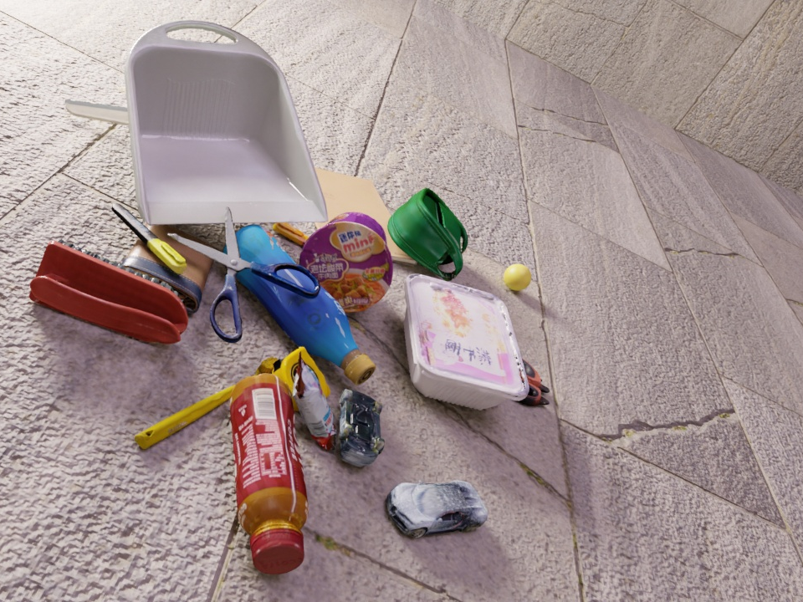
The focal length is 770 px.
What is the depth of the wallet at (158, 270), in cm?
82.3
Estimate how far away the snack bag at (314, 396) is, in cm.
71.1
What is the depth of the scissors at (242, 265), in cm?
79.7
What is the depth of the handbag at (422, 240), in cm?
109.9
